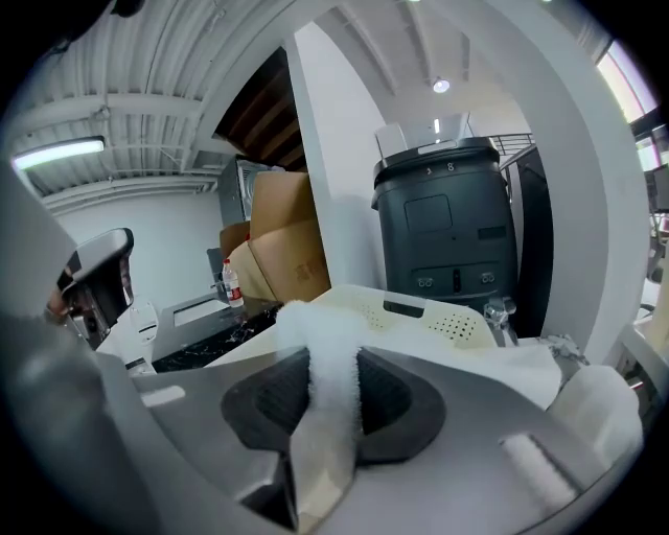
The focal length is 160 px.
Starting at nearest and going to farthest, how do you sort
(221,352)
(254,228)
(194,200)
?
1. (221,352)
2. (254,228)
3. (194,200)

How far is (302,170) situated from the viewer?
2024mm

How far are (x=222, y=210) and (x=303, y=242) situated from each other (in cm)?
123.7

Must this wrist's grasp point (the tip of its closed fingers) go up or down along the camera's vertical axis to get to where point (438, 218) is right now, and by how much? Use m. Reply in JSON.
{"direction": "up", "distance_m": 0.222}

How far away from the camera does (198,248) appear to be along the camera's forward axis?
7.470 ft

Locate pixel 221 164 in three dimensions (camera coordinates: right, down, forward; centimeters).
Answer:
(-175.6, -159.5, 190.4)

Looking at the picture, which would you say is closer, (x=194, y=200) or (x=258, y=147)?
(x=258, y=147)

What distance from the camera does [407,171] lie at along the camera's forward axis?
50.4 cm

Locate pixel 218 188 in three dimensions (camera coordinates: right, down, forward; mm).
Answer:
(-1203, -820, 1348)

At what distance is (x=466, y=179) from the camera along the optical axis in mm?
408

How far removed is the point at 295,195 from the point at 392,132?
1496mm

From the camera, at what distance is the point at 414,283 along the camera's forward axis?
1.937 feet

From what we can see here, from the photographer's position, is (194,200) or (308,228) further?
(194,200)

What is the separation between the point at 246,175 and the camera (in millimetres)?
1176

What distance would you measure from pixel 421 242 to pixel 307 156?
0.63 m

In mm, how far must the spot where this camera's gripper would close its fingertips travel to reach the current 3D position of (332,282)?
635

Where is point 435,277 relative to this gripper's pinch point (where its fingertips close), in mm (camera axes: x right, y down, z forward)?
(392, -11, 427)

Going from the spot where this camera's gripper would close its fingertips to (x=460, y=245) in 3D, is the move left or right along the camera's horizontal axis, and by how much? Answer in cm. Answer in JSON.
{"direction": "right", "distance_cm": 45.5}

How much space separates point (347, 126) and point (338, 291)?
112.0 cm

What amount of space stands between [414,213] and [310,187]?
1.663 feet

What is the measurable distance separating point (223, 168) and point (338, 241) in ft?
8.63

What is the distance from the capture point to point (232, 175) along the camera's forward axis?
115.7 centimetres

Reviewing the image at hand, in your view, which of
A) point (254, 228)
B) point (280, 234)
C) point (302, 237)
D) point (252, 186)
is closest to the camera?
point (254, 228)

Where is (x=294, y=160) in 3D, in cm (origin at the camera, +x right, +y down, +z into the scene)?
(-51.3, -139.5, 181.6)

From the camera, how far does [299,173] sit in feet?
2.01

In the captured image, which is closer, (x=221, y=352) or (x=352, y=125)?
(x=221, y=352)

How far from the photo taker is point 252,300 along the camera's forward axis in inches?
28.56
